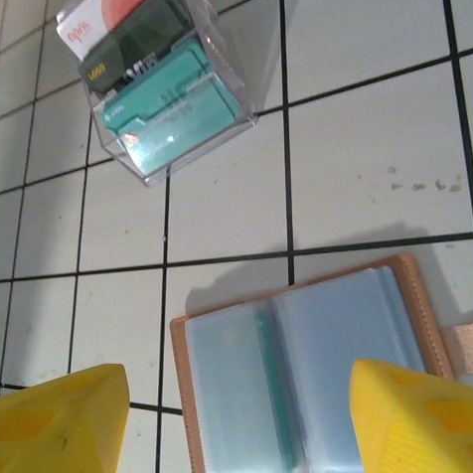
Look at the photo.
TCP to the teal credit card at <172, 109> along tool axis = 21.1 cm
the teal credit card at <172, 109> horizontal side vs hand = left
gripper-frame vertical shift to the teal credit card at <172, 109> = up: 3.2 cm
